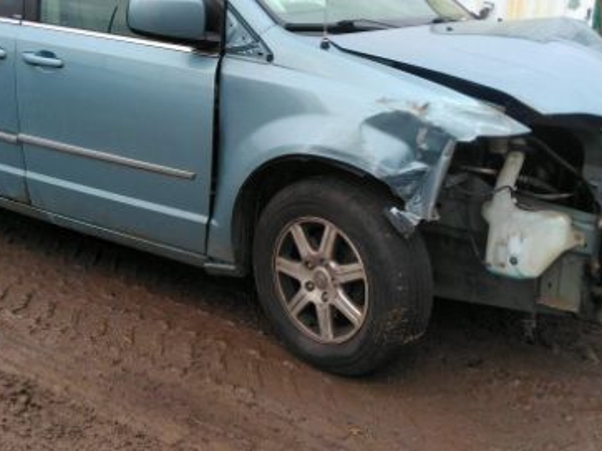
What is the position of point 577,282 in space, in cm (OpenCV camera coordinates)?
(99, 20, 302)

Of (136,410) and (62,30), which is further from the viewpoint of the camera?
(62,30)

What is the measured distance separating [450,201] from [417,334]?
509mm

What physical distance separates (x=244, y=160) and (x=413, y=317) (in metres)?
0.88

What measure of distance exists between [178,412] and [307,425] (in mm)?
478

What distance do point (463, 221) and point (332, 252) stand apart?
50 cm

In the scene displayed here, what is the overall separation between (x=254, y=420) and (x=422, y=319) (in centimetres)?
72

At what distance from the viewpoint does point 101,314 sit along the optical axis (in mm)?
3751

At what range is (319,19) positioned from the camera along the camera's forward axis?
11.1 ft

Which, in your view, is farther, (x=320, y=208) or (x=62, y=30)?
(x=62, y=30)

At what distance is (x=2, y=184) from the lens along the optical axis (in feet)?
13.5

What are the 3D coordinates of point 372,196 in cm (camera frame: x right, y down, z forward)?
(26, -11, 302)

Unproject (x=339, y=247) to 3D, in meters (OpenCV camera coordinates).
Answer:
(0.14, 0.08, 3.15)

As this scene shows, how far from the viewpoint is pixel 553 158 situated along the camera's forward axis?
3.08 meters

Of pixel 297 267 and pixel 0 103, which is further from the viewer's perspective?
pixel 0 103

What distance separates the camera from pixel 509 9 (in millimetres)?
8024

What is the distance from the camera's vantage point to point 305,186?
10.3ft

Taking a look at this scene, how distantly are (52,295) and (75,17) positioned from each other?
134 cm

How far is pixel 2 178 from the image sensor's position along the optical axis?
4.08 metres

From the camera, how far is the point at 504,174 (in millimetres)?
2965

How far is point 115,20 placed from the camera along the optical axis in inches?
139
